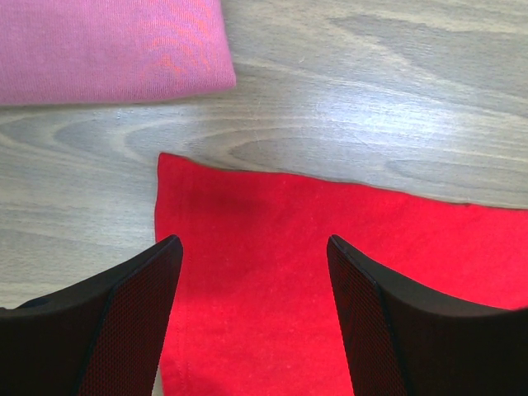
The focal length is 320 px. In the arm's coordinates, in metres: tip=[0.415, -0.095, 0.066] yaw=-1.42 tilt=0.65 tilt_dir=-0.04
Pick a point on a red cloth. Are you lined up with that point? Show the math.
Red cloth: at (253, 327)
Where the gripper would land if lowered vertically: (244, 214)
Gap right in the image ≈ 0.005 m
Gap up in the image ≈ -0.081 m
Image right, in the arm's axes = (cos(yaw), sin(yaw)) = (cos(-1.42), sin(-1.42)) = (0.150, -0.989)
Image up, in the arm's axes = (-sin(yaw), cos(yaw)) = (0.989, 0.150)
Move = gap right · image right + gap up · image up = 0.005 · (0.150, -0.989) + (-0.081) · (0.989, 0.150) = (-0.079, -0.017) m
Goal = tip + move = (0.415, -0.095) + (-0.079, -0.017) = (0.336, -0.112) m
Distance to move = √((-0.079)² + (-0.017)²) = 0.081 m
Lined up (within 0.02 m)? 0.081 ≥ 0.02, so no
